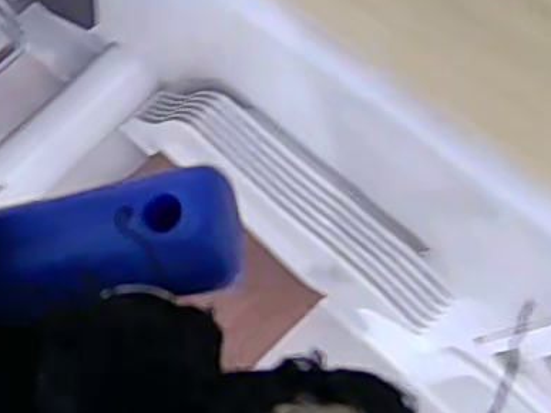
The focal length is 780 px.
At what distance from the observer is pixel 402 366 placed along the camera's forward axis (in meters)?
0.529

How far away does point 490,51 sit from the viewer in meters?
0.449

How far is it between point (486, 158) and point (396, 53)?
3.56 inches

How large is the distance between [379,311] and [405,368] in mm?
40

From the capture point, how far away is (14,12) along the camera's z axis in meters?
0.651

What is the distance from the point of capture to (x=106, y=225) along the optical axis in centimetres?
8.5

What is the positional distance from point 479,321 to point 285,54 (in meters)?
0.232

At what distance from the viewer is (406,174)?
22.34 inches

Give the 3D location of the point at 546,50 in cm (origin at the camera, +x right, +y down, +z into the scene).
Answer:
(12.3, -7.2, 41.3)

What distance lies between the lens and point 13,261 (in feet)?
0.287

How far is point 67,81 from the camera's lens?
62.0 cm

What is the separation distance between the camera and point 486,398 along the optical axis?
1.705 ft

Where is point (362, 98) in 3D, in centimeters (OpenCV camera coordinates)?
(5.6, -7.3, 57.9)

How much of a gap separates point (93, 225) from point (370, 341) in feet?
1.526

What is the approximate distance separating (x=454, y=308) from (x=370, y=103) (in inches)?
5.98

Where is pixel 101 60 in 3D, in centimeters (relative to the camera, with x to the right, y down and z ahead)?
(-13.8, -11.5, 61.2)

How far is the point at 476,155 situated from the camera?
1.812 feet
